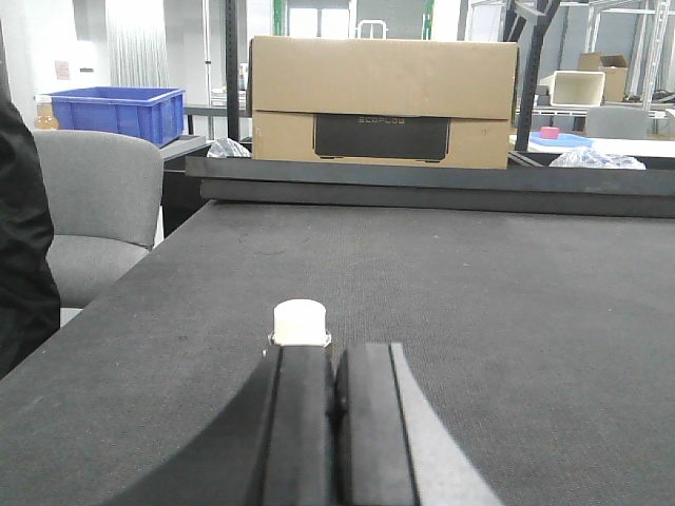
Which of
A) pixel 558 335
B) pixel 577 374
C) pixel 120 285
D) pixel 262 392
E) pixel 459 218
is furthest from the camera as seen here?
pixel 459 218

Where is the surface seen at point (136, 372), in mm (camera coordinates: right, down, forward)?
(-146, 110, 405)

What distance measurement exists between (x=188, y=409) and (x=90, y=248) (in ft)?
3.647

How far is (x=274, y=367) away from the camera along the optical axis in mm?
96

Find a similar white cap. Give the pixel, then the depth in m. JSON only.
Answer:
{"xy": [299, 322], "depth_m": 0.376}

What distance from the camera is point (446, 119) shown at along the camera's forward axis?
3.211 ft

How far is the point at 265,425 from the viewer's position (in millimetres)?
80

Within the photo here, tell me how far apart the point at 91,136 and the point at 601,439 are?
134.9 cm

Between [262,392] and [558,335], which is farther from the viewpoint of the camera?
[558,335]

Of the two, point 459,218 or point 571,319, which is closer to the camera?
point 571,319

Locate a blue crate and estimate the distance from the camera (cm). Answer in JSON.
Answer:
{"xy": [116, 111], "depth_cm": 161.0}

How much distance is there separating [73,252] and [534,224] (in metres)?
1.102

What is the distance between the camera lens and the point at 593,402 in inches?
15.17

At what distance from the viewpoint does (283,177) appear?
0.886 metres

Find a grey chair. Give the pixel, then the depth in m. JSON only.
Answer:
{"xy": [94, 211], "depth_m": 1.405}

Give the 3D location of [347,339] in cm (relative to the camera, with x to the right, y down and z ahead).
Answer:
(2.0, 9.7, 46.2)

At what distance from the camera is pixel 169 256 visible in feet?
2.134

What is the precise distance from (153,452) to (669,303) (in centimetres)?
53.2

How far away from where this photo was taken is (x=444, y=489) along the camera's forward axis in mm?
69

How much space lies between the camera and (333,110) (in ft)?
3.283

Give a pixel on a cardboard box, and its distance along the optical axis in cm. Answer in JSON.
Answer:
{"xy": [380, 100], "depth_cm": 99.2}
